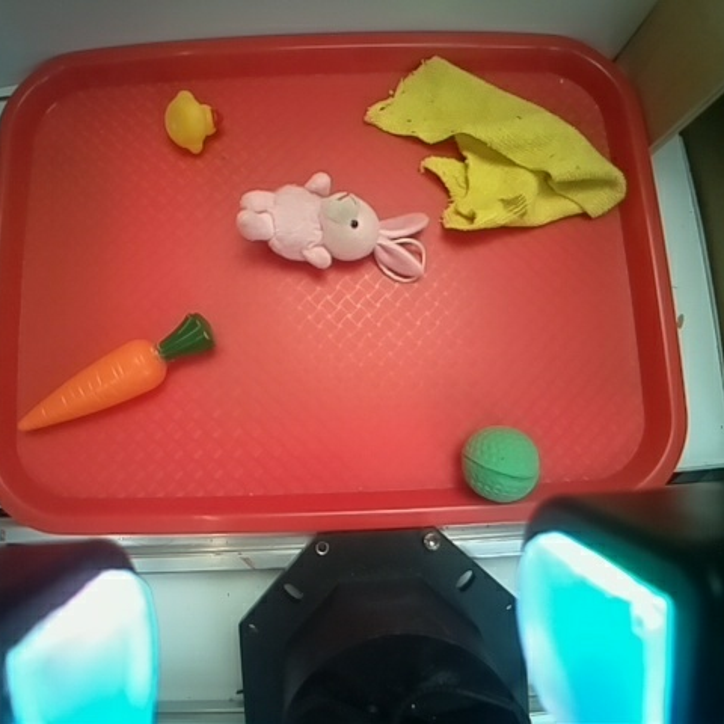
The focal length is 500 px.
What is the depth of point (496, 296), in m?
0.289
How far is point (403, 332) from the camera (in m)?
0.287
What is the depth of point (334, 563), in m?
0.263
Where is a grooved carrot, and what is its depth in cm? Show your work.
Pixel: (133, 368)
Edges: (103, 356), (125, 399)
Span in pixels = sqrt((125 - 103)^2 + (399 - 356)^2) = 48 px
Physical span: about 2.6 cm
Depth = focal length * physical span / span in pixels = 500 * 2.6 / 48 = 27.1 cm
